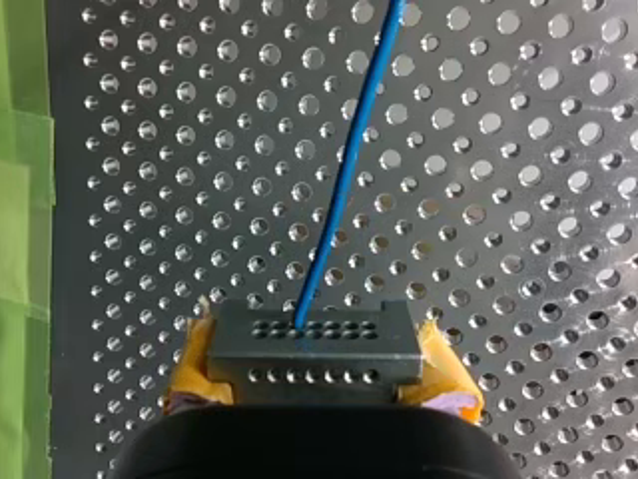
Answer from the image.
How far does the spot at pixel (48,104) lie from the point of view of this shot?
Roughly 0.303 metres from the viewpoint.
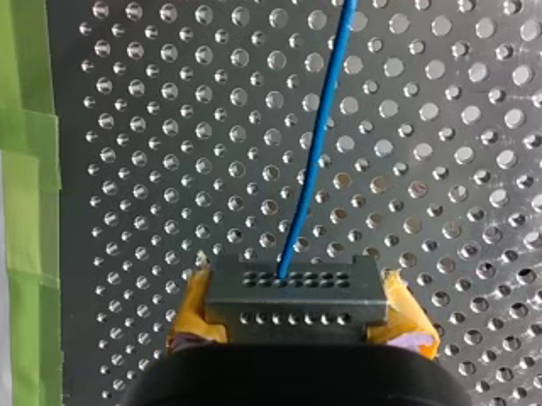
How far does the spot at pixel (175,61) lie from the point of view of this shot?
Roughly 0.282 metres from the viewpoint.
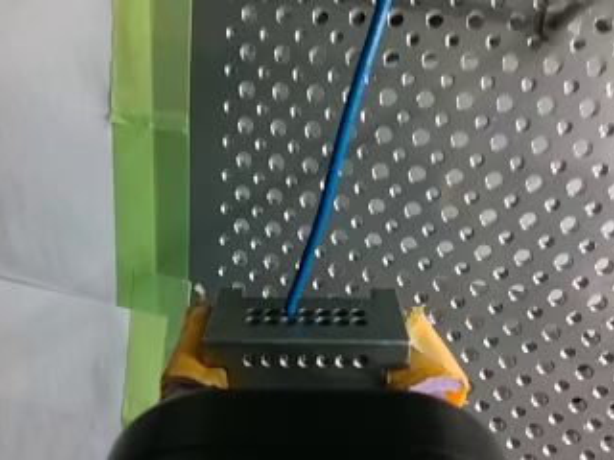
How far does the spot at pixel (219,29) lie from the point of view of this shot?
Roughly 0.328 metres from the viewpoint.
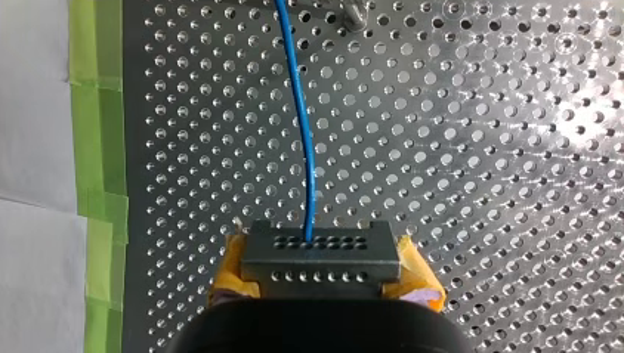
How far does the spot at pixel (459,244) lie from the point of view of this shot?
Roughly 0.358 metres from the viewpoint.
